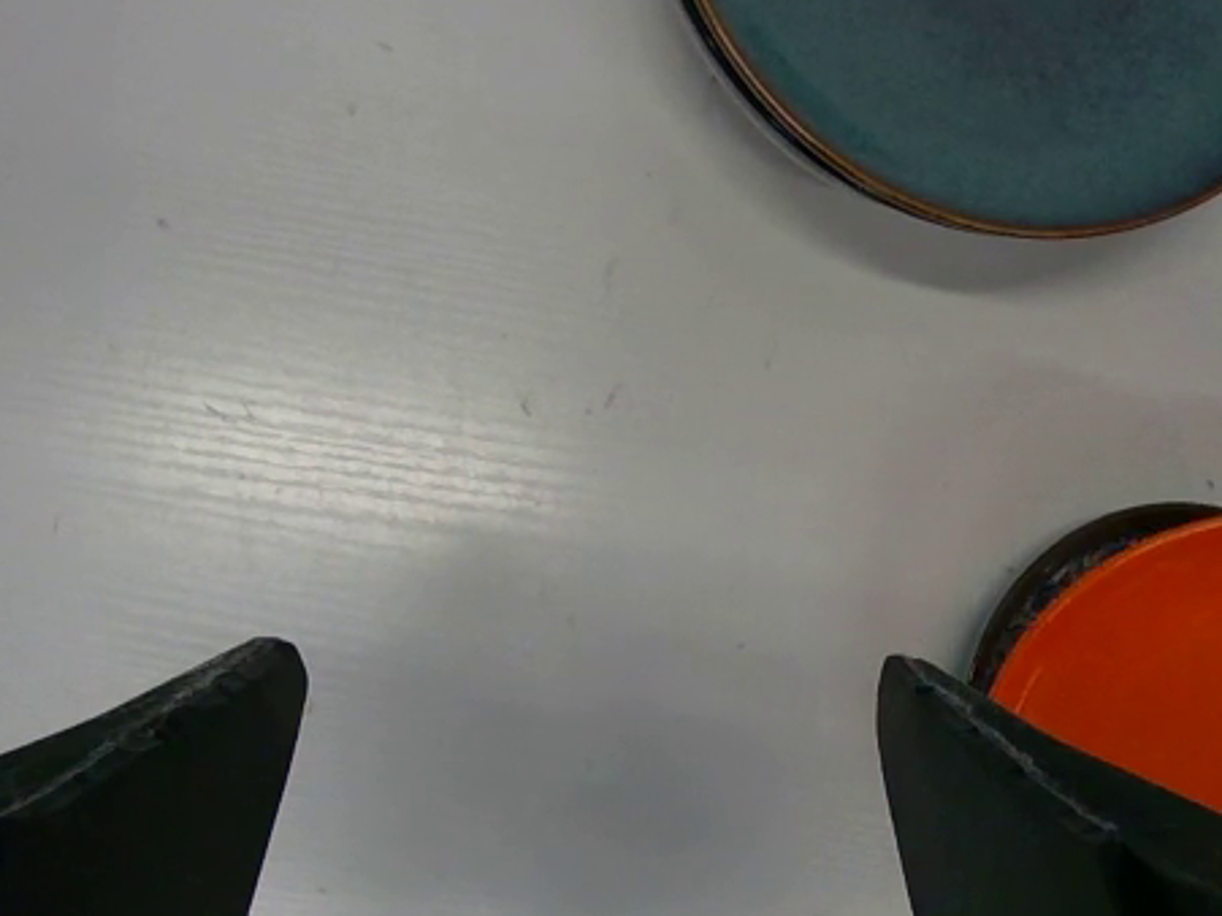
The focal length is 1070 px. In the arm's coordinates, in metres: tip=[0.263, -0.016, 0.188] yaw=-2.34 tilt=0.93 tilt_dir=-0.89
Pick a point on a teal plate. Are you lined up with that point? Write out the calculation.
Teal plate: pixel (1009, 63)
Going straight down, the gripper lands at: (513, 629)
Error right in the picture ≈ 0.144 m
Error up in the picture ≈ 0.171 m
Picture right, in the arm's axes = (cos(yaw), sin(yaw)) = (cos(-2.34), sin(-2.34)) = (-0.696, -0.718)
Picture up, in the arm's axes = (-sin(yaw), cos(yaw)) = (0.718, -0.696)
Move = error right * picture right + error up * picture up = 0.144 * (-0.696, -0.718) + 0.171 * (0.718, -0.696) = (0.023, -0.222) m
New position = tip + move = (0.263, -0.016) + (0.023, -0.222) = (0.286, -0.238) m
Distance to move = sqrt(0.023^2 + (-0.222)^2) = 0.223 m
Lined up (within 0.02 m)? 0.223 >= 0.02, so no
